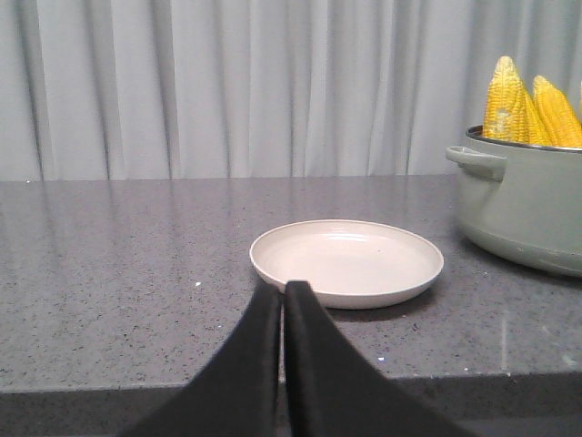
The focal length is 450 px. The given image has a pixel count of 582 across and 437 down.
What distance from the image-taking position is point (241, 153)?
3.032ft

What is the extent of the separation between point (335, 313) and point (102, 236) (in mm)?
356

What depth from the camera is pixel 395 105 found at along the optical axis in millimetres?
904

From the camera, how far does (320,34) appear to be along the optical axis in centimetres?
84.5

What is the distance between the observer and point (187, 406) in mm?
65

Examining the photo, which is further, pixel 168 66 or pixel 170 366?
pixel 168 66

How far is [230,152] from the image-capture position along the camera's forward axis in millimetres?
927

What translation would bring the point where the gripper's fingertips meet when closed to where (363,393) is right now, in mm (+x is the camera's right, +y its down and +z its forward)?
(12, 0, -51)

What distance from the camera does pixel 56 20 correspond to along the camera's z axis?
2.735 ft

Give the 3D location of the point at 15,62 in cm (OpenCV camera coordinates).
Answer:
(-50.1, -25.7, 85.7)

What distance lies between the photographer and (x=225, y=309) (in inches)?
16.35

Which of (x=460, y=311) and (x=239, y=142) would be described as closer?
(x=460, y=311)

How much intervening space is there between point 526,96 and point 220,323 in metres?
0.458

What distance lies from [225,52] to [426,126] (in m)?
0.425

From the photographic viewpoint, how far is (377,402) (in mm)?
67

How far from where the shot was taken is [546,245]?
439mm

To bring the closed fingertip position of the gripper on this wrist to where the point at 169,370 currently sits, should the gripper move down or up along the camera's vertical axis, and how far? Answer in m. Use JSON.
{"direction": "down", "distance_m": 0.096}

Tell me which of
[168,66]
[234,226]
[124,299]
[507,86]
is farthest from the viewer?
[168,66]

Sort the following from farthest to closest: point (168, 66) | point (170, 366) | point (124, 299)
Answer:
1. point (168, 66)
2. point (124, 299)
3. point (170, 366)

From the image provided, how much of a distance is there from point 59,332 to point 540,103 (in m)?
0.610

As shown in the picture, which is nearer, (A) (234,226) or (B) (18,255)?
(B) (18,255)

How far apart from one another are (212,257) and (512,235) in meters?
0.324

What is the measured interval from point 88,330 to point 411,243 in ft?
1.103

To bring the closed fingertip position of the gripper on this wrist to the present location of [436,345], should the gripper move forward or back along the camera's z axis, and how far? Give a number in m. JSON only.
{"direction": "forward", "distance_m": 0.237}

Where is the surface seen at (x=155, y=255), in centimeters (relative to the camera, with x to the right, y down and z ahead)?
(-15.0, 6.7, 53.9)

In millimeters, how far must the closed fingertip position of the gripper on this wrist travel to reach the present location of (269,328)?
29

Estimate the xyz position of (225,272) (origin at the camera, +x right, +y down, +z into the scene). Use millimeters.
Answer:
(-60, 80, 490)
